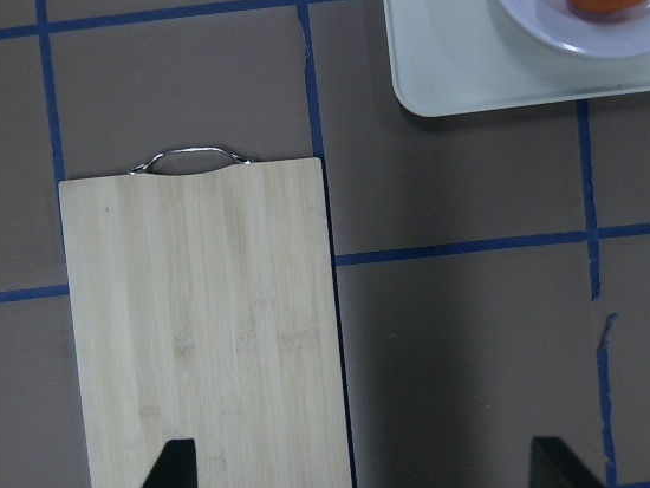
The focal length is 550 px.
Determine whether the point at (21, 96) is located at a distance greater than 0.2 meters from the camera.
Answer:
Yes
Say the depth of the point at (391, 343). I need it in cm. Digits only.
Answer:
50.9
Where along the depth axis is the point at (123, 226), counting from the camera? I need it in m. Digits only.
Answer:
0.504
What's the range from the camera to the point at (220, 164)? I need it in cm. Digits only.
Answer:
50.7
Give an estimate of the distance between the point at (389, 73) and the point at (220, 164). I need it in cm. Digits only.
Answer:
17.7
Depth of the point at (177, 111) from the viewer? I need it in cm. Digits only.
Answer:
50.8
